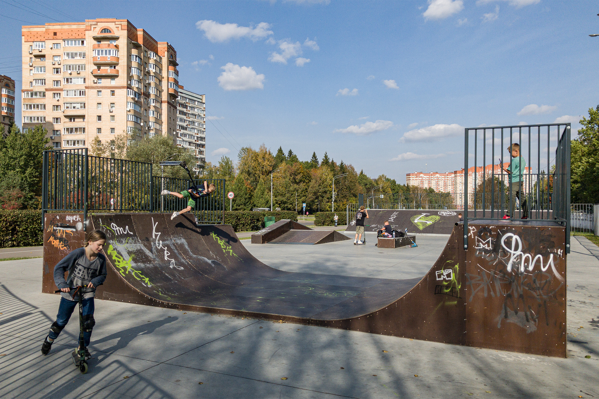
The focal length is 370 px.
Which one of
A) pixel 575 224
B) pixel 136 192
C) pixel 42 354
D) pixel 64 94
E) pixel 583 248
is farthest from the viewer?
pixel 64 94

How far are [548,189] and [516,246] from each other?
1294 millimetres

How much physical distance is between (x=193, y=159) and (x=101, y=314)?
4110cm

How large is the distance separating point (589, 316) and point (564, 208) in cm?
220

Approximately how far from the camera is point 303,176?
7112cm

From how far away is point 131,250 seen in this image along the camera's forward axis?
7539 mm

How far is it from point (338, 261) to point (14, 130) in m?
49.6

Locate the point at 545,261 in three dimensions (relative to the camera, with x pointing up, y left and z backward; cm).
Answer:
(-70, -278, -419)

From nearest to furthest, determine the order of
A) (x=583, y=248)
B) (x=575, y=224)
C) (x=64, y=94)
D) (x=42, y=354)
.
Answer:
(x=42, y=354) < (x=583, y=248) < (x=575, y=224) < (x=64, y=94)

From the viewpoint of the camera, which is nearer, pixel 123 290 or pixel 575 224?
pixel 123 290

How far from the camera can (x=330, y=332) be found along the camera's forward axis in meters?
5.07

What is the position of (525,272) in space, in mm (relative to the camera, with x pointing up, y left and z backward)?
(-844, -2593, -4262)

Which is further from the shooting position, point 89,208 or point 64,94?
point 64,94

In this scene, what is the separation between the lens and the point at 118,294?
22.2 ft

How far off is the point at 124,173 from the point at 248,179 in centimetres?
5465

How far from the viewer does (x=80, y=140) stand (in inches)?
2472

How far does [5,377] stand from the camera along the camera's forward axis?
3.62m

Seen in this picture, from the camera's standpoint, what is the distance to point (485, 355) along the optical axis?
13.9 feet

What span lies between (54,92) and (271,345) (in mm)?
75875

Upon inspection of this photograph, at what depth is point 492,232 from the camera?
4457mm

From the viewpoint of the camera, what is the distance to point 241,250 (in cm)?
1048

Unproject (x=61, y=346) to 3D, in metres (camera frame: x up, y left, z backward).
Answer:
(-1.77, 2.86, -4.46)

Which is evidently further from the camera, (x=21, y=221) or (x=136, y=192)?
(x=21, y=221)
